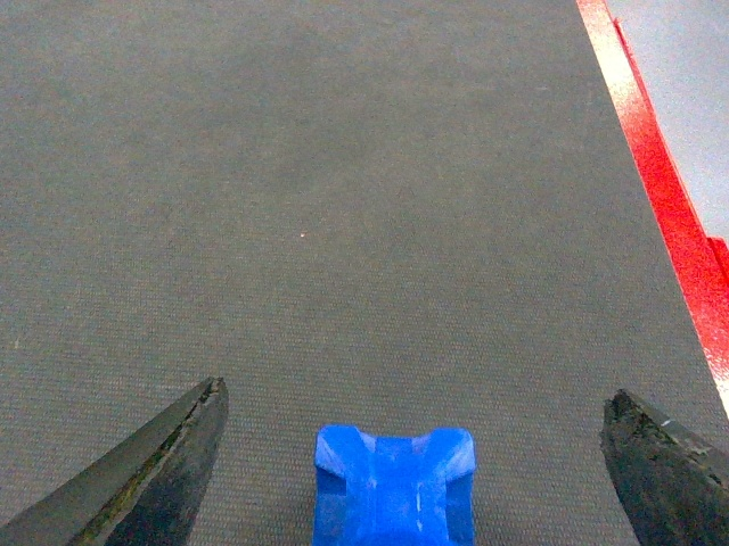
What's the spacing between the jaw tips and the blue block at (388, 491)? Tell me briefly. The blue block at (388, 491) sits 32 millimeters from the gripper's fingertips.
